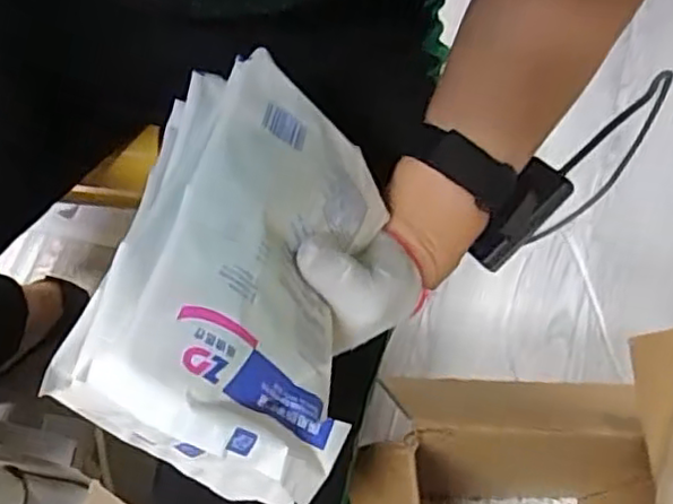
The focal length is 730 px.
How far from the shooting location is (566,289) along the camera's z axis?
1.069 meters

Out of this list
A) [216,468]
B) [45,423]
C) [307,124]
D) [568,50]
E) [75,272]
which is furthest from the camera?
[75,272]

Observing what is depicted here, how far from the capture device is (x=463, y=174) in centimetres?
42.0

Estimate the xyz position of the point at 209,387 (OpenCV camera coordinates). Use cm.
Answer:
(-5.0, 5.3, 27.8)

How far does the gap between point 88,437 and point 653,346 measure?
25.01 inches

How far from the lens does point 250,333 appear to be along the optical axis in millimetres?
296

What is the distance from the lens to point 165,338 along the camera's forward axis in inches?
10.63

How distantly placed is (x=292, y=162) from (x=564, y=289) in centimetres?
80.6

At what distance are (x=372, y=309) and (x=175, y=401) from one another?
0.135 meters

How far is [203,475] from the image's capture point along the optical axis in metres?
0.332

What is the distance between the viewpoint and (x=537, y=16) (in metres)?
0.393

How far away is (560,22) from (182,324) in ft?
0.832

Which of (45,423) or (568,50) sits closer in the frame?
(568,50)

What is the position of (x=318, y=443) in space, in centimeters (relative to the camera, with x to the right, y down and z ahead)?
(-0.9, 8.5, 32.0)

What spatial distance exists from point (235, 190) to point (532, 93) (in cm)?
18.7

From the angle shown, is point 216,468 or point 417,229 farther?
point 417,229

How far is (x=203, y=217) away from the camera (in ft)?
0.971

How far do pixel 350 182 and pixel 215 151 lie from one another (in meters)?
0.088

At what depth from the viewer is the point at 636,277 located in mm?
1098

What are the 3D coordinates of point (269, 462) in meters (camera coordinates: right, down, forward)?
(-0.027, 0.086, 0.290)

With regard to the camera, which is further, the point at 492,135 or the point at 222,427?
the point at 492,135

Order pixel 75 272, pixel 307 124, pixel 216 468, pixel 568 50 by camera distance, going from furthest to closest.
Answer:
pixel 75 272 > pixel 568 50 > pixel 307 124 > pixel 216 468

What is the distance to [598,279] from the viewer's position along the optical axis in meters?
1.085
